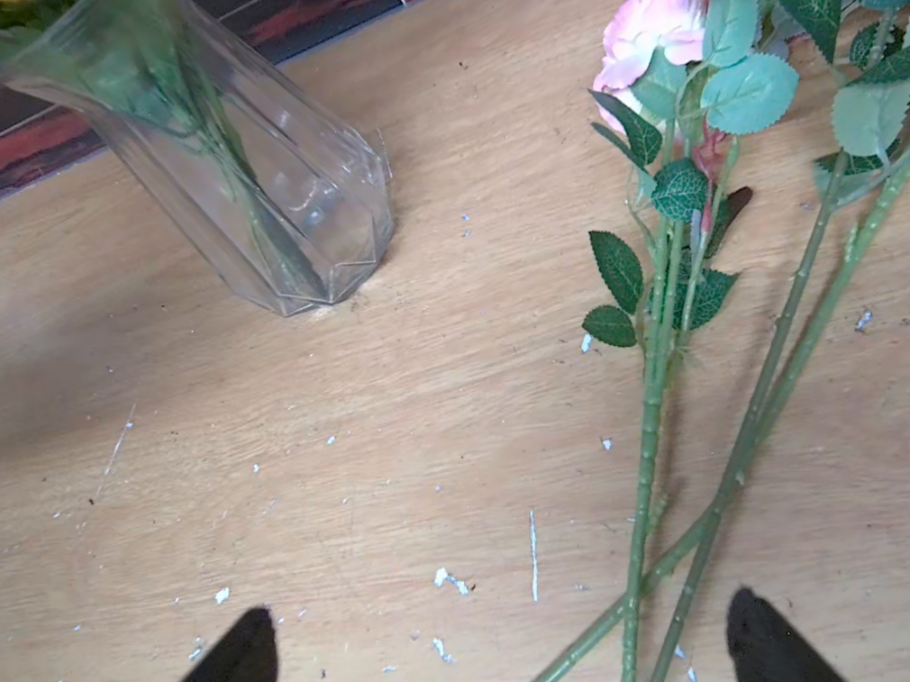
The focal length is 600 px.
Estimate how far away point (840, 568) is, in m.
0.201
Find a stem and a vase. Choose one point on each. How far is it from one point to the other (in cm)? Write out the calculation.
Stem: pixel (764, 413), depth ~ 23.2 cm
Vase: pixel (259, 173), depth ~ 30.3 cm
Difference across the image ~ 24.1 cm
Depth difference = 30.3 - 23.2 = 7.1 cm
Distance = sqrt(difference across the image**2 + depth difference**2) = sqrt(24.1**2 + 7.1**2) = 25.1 cm
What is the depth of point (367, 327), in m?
0.338
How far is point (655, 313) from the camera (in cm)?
24.9
